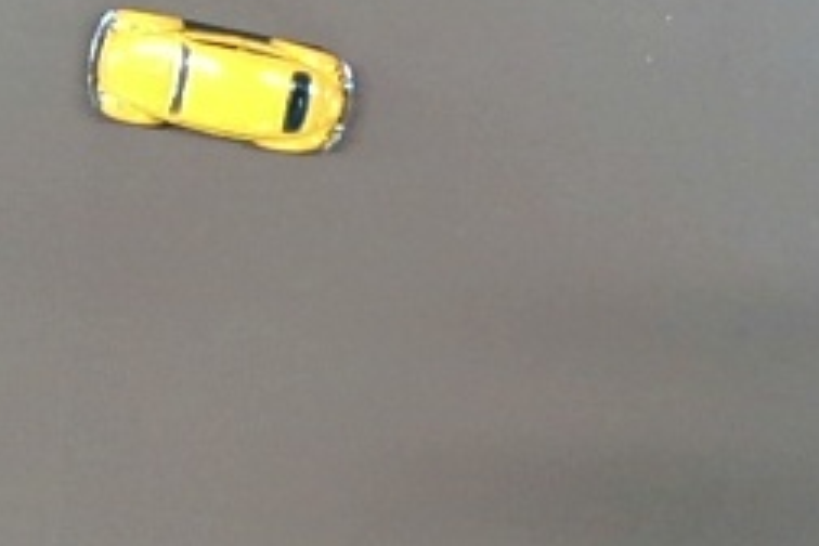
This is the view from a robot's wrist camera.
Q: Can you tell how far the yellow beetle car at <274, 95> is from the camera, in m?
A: 0.522
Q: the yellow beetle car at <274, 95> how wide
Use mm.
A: 46
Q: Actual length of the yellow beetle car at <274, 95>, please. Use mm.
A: 114
